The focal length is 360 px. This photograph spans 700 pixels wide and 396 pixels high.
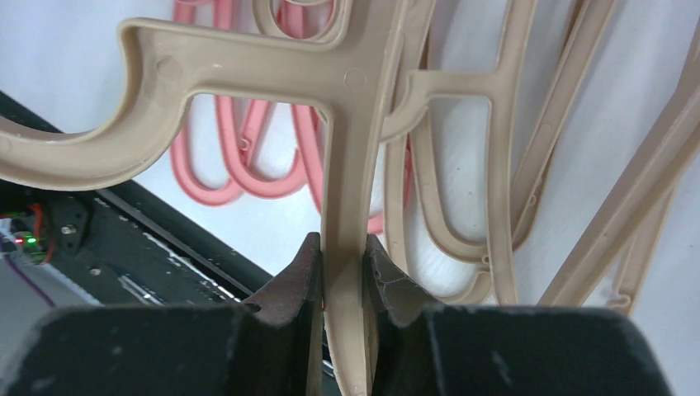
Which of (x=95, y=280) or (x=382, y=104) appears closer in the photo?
(x=382, y=104)

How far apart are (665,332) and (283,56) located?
32.0 centimetres

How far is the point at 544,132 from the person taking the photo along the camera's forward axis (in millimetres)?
239

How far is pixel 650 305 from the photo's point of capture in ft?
0.824

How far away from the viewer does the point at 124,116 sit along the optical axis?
0.305ft

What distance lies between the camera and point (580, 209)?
0.250 m

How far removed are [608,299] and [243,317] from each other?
300mm

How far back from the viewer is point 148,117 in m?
0.094

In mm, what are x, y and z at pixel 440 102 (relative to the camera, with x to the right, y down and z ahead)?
(68, -71, 262)

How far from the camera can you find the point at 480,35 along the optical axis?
24.6 cm

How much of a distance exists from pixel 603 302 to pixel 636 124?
0.127 meters

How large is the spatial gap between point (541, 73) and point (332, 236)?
0.684ft

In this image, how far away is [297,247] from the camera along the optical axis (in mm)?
322

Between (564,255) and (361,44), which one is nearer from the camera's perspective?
(361,44)

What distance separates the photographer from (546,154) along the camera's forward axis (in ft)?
0.786

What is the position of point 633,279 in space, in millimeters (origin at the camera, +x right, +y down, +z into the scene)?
(198, 55, 245)

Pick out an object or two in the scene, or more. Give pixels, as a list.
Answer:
- beige hanger (355, 124)

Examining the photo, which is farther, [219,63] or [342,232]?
[342,232]
